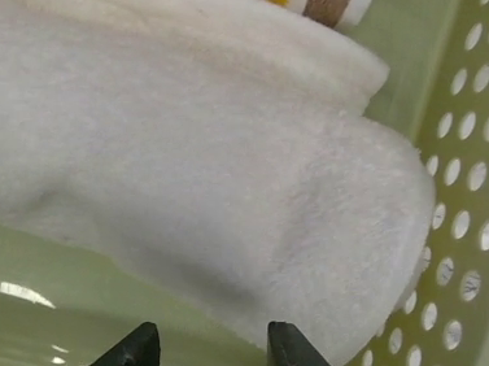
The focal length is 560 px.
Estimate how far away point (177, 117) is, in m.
0.147
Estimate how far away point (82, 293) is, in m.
0.220
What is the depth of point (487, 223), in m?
0.157
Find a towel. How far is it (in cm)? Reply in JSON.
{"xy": [61, 126], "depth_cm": 14.1}
